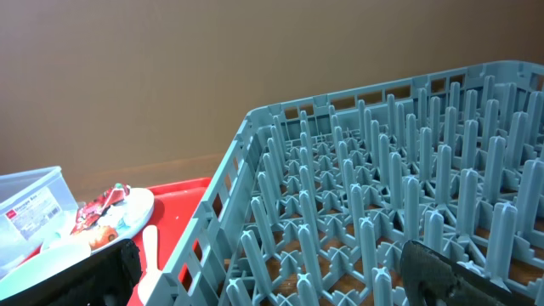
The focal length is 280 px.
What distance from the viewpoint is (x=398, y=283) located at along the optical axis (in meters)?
0.267

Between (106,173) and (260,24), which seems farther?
(106,173)

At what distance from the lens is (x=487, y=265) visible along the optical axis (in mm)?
250

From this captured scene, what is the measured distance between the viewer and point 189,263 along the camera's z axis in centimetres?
25.1

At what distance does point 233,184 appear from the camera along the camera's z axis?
0.392 metres

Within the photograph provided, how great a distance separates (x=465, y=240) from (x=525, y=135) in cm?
23.1

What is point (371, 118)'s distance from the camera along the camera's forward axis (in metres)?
0.515

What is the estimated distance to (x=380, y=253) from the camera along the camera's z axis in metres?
0.292

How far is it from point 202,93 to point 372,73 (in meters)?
0.358

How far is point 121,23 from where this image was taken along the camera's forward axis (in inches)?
22.09

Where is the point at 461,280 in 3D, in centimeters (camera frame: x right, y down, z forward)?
(4.7, 3.1, 6.7)

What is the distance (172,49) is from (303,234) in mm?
495

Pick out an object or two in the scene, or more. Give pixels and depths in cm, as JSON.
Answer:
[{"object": "spoon", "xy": [148, 251], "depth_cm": 39.6}]

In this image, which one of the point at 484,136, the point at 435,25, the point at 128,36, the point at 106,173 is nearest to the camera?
the point at 484,136

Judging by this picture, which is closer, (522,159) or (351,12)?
(522,159)

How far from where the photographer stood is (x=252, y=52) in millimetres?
555

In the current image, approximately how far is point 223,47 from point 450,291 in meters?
0.564

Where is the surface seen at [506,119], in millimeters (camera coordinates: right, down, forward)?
(393, -54, 453)
